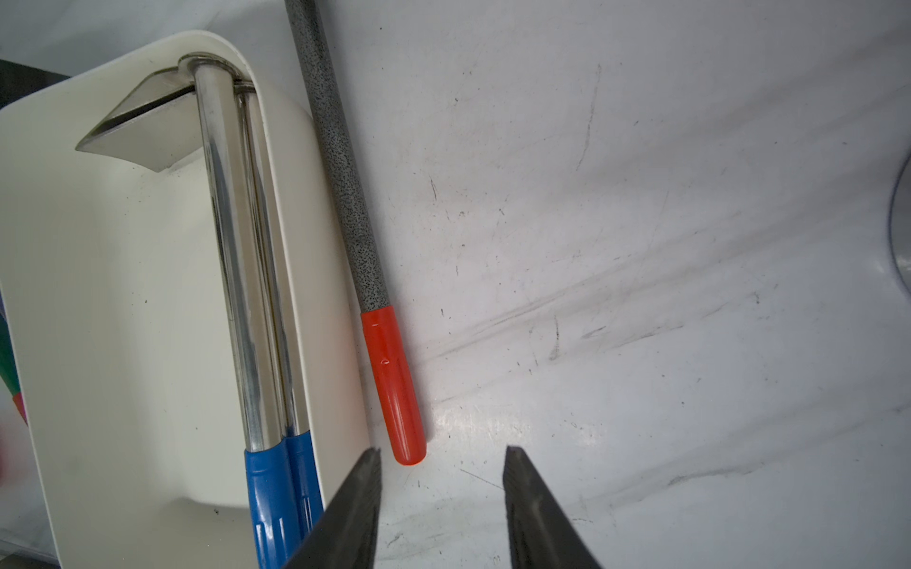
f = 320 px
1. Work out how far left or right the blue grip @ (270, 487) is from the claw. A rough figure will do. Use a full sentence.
Taken left-right from the claw, the blue grip @ (270, 487) is located 5 in to the left.
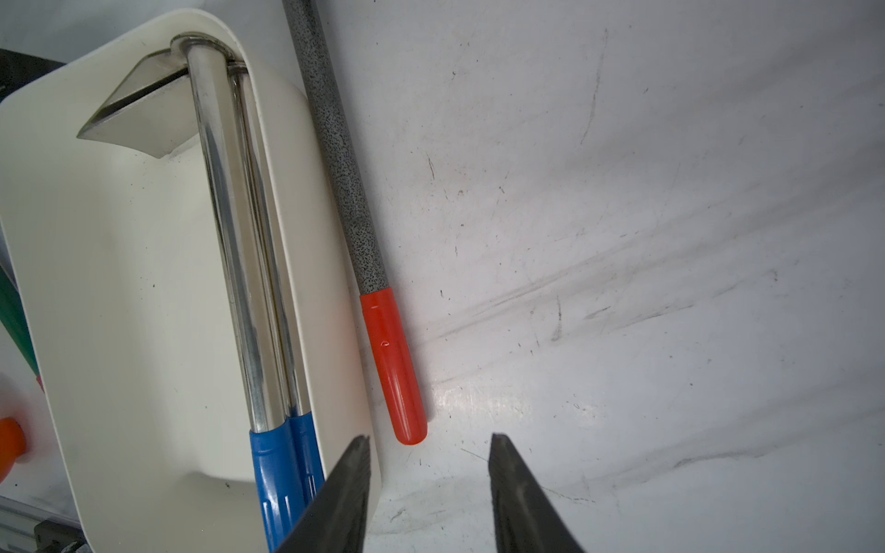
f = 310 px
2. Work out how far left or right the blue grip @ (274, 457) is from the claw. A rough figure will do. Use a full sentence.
Taken left-right from the claw, the blue grip @ (274, 457) is located 4 in to the left.
